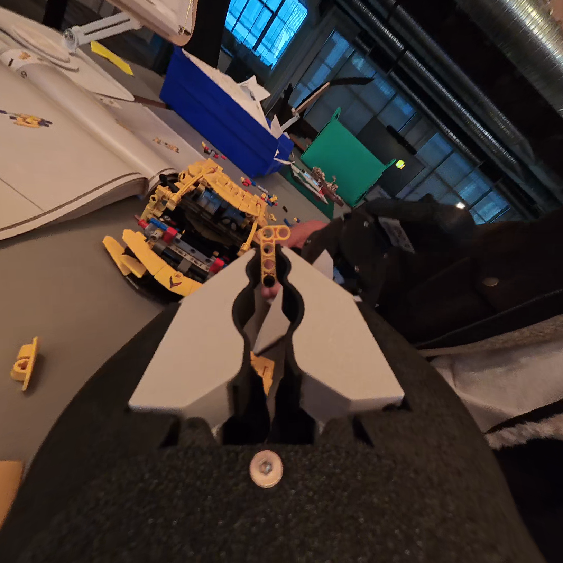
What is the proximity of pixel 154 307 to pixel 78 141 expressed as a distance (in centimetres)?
16.4

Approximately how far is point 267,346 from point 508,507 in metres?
0.171

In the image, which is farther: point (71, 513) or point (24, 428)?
point (24, 428)

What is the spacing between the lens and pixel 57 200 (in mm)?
199

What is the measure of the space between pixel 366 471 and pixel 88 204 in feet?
0.835

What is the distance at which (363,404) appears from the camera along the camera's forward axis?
66 mm

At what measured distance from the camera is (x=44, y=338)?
149 millimetres

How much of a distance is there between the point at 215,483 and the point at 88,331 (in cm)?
16.0

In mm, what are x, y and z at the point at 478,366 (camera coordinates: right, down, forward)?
(231, 98, 339)

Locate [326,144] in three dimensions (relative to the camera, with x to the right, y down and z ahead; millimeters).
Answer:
(231, -726, 1447)

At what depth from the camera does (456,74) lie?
4.406 m

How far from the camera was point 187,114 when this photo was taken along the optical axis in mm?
587

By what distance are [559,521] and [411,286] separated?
26.8cm

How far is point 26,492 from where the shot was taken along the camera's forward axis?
0.050 meters

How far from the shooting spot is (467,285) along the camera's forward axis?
1.211 feet

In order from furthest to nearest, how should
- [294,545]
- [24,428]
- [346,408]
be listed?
[24,428] > [346,408] > [294,545]

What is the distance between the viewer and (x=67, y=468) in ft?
0.172

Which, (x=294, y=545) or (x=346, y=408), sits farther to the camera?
(x=346, y=408)

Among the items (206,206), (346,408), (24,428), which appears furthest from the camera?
(206,206)

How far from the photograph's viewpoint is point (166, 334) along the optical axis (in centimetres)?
8.2

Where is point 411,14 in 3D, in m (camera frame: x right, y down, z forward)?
(1.967, -4.082, 4.200)

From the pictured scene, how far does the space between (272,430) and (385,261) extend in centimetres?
18.2

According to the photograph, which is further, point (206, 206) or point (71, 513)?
point (206, 206)
